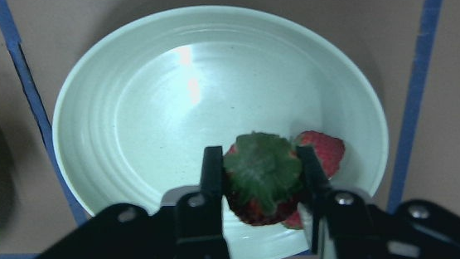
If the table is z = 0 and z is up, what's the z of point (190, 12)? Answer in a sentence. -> Measured up from the table, point (190, 12) is at 0.025 metres.
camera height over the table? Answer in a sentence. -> The lens's height over the table is 0.199 metres.
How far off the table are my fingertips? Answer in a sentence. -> The tool tip's height over the table is 0.082 metres.
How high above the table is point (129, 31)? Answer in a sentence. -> Point (129, 31) is 0.024 metres above the table.
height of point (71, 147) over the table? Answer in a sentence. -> Measured up from the table, point (71, 147) is at 0.020 metres.
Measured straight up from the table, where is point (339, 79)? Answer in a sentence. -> Point (339, 79) is 0.017 metres above the table.
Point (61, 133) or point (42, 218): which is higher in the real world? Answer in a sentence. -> Of point (61, 133) and point (42, 218), point (61, 133) is higher.
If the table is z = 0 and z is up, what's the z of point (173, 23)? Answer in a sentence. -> Measured up from the table, point (173, 23) is at 0.019 metres.
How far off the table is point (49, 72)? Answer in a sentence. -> Relative to the table, the height of point (49, 72) is 0.000 metres.
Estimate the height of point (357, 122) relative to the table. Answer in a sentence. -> Relative to the table, the height of point (357, 122) is 0.017 metres.
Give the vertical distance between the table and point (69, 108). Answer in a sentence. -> Point (69, 108) is 0.021 metres above the table.
